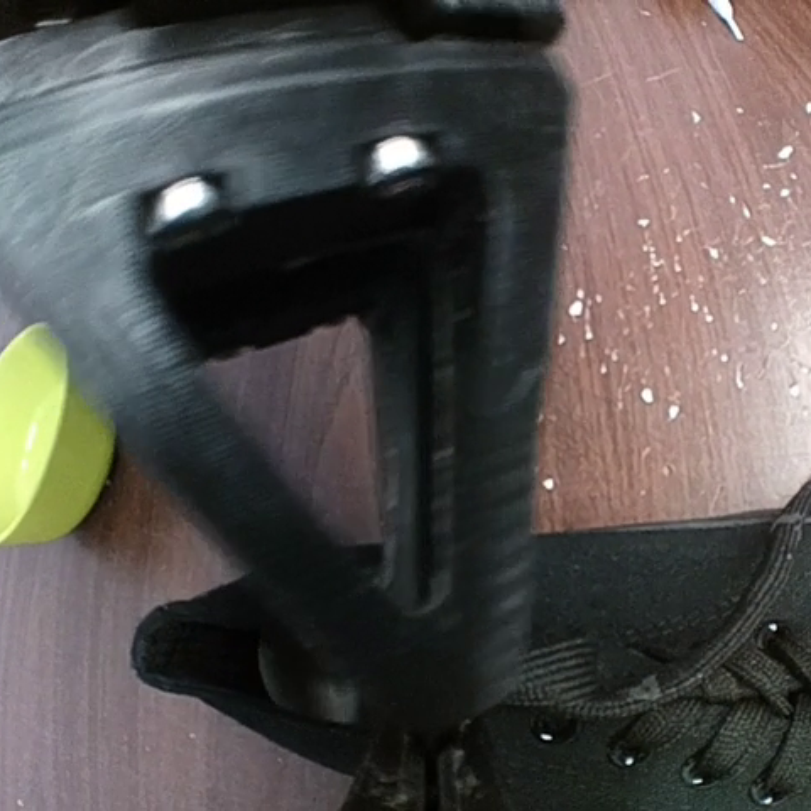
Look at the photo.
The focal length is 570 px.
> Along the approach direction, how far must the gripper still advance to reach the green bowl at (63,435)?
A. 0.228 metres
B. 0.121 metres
B. 0.121 metres
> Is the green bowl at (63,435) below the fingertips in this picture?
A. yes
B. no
B. no
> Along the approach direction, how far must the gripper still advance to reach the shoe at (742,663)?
0.005 metres
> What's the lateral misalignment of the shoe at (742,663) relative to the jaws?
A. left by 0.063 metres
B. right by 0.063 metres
B. right by 0.063 metres
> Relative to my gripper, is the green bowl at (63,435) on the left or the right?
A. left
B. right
A. left
